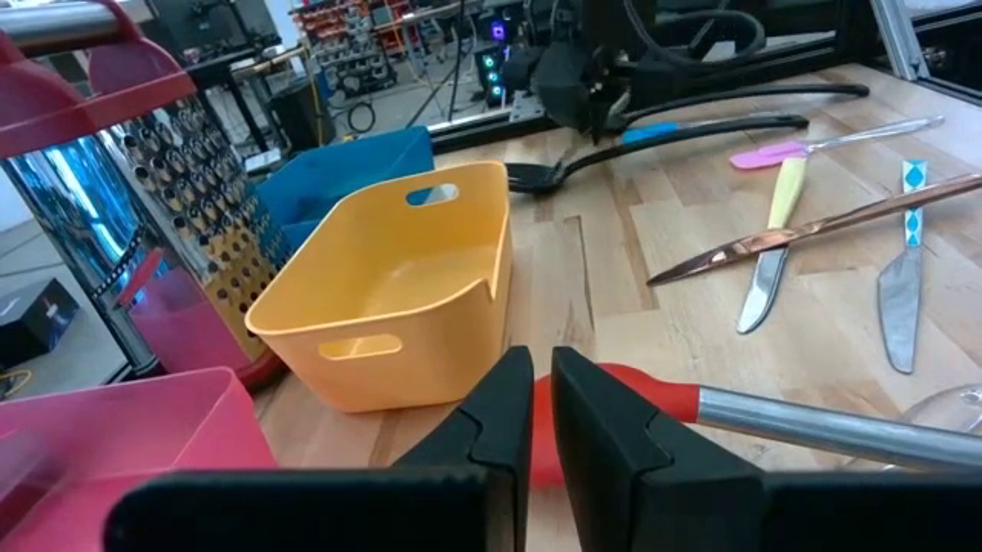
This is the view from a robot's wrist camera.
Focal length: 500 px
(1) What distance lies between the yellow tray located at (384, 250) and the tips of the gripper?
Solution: Around 35.0 cm, I'd say.
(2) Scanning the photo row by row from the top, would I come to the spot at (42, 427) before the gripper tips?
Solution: No.
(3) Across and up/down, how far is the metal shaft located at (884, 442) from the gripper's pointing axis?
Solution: It's 13.3 cm right and 6.3 cm down.
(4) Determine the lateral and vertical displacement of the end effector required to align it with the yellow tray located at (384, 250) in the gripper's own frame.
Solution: Move 10.9 cm left and 6.9 cm down.
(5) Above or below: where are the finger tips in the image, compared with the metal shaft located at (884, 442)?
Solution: The finger tips appear above the metal shaft located at (884, 442) in the image.
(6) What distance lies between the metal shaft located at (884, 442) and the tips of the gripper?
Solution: Around 15.7 cm, I'd say.
